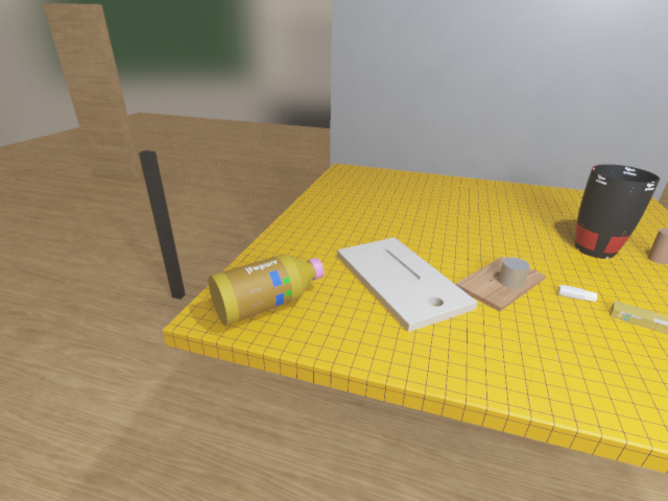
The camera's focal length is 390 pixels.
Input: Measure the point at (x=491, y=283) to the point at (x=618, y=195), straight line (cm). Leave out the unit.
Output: 24.4
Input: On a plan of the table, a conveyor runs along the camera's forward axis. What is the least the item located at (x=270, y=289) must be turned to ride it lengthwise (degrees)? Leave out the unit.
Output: 56
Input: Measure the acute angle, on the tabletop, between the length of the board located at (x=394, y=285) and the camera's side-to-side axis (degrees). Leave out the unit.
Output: 64
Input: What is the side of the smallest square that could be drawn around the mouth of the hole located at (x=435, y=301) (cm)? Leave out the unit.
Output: 2.1
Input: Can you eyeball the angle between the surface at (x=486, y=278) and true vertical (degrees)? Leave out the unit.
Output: 90
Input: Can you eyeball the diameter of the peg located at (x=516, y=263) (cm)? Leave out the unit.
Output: 3.7
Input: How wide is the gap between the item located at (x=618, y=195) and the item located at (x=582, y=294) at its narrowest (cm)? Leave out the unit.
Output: 13.2
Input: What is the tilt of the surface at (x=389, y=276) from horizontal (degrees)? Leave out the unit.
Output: 0
